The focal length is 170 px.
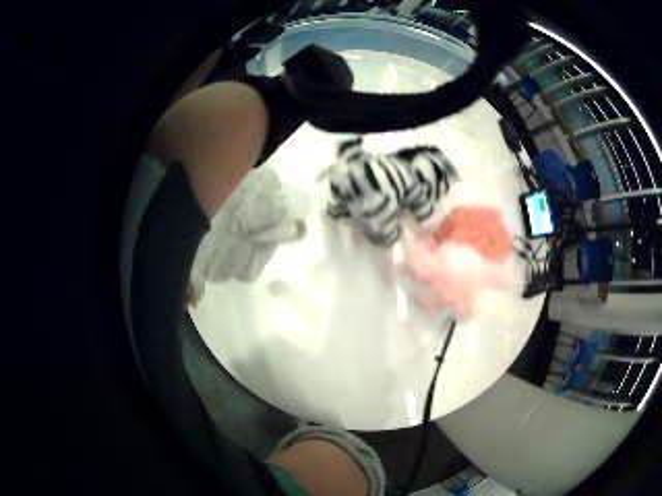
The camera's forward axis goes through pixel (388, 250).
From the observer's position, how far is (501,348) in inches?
11.64

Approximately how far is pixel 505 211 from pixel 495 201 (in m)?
0.043

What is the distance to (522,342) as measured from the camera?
320 millimetres

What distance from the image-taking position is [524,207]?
0.365m

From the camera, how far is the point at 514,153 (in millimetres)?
401

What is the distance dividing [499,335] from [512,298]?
9.3 cm

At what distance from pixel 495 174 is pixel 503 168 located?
63mm

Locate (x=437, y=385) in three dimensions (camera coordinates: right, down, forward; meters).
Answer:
(0.095, 0.262, 0.249)

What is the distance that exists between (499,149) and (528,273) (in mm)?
364

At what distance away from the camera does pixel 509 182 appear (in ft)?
1.204

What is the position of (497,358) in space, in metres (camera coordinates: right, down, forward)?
(0.256, 0.255, 0.287)

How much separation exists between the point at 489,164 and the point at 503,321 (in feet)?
1.257

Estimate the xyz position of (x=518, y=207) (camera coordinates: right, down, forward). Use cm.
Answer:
(35.6, -11.6, 36.5)

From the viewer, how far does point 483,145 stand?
1.120 feet

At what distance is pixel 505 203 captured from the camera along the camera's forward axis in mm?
348

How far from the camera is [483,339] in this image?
0.284 m

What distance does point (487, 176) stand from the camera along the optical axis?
33.5 cm
